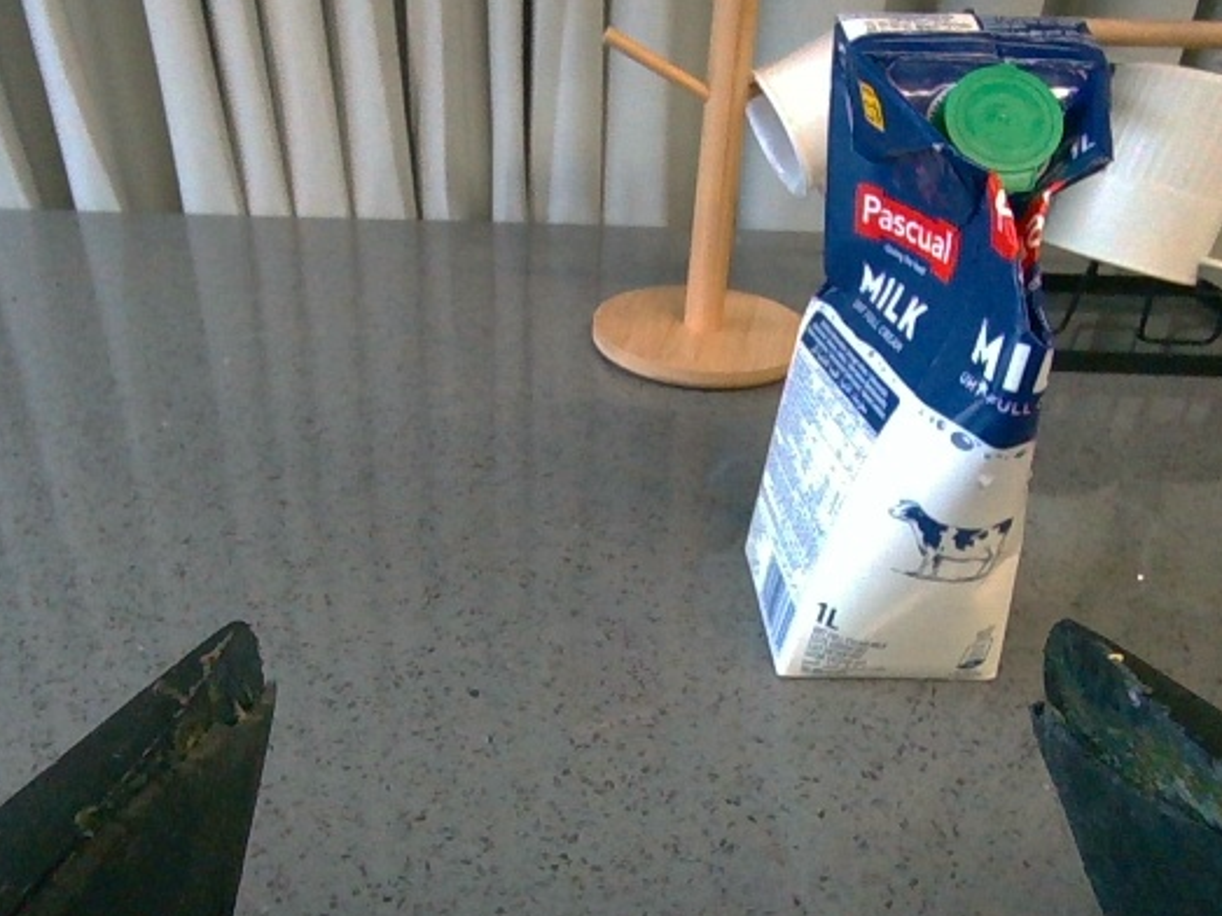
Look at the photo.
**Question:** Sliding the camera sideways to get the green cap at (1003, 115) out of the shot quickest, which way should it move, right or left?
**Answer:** left

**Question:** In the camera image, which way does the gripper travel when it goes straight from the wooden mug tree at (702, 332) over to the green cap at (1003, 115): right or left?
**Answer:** right

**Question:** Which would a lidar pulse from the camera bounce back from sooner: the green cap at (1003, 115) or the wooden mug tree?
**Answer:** the green cap

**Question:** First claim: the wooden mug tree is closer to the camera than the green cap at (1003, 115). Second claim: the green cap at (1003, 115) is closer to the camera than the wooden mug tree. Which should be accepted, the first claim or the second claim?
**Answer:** the second claim

